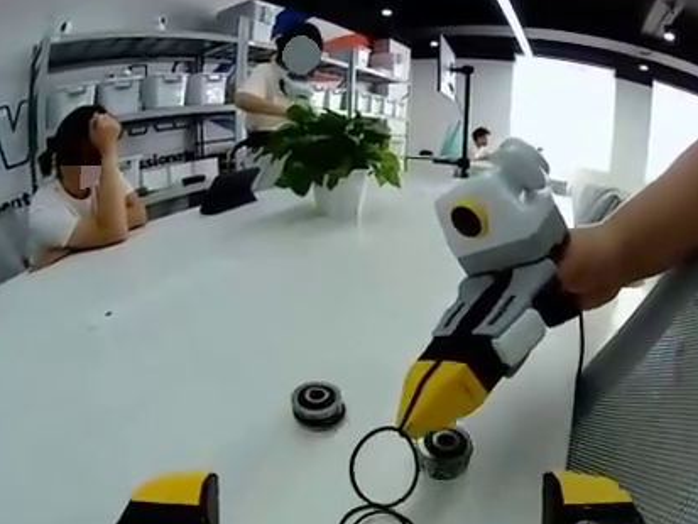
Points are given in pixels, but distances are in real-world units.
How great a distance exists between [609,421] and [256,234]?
75.2 cm

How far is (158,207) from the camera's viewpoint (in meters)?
2.35

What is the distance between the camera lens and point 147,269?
62.2 cm

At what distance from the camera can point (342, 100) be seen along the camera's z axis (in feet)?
11.20

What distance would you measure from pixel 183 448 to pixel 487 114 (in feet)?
18.48

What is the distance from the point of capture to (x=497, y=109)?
15.505 feet

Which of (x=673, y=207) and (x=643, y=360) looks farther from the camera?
(x=643, y=360)

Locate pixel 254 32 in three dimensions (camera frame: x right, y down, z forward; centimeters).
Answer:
(-77.5, -177.9, 228.8)

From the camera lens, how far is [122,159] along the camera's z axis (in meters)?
1.89

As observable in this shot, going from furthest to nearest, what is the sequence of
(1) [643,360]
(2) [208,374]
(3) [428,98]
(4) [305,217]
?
(3) [428,98] > (4) [305,217] > (2) [208,374] > (1) [643,360]

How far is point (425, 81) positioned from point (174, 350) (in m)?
5.71

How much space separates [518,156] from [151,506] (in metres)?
0.25

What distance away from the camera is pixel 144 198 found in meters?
1.93

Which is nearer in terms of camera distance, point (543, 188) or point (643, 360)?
point (543, 188)

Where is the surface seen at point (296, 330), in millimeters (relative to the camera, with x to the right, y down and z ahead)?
(-61, 77, 405)

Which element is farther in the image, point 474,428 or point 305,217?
point 305,217

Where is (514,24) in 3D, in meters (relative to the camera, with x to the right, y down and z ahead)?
(1.734, -2.832, 3.136)

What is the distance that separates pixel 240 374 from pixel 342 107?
3537 millimetres

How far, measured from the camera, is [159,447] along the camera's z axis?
0.772 ft

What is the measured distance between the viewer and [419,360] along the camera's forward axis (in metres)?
0.21

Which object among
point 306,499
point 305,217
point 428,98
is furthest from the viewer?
point 428,98

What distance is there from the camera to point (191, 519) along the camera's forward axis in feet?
0.23

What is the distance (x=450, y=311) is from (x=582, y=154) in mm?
5346
